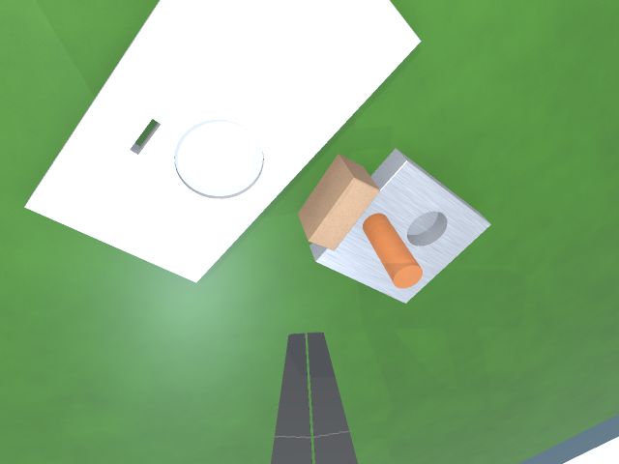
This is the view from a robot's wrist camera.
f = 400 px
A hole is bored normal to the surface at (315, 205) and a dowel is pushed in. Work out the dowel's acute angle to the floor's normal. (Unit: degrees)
90

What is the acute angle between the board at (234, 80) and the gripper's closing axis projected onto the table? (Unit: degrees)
44

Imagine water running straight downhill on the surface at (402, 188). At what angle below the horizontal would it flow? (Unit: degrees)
0

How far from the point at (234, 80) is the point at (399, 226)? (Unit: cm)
14.8

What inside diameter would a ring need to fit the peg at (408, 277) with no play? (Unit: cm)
1.8

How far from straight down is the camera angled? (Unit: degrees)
39

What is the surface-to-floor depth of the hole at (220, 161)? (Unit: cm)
0.3

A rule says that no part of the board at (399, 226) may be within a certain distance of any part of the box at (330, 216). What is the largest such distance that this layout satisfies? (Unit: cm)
0.5

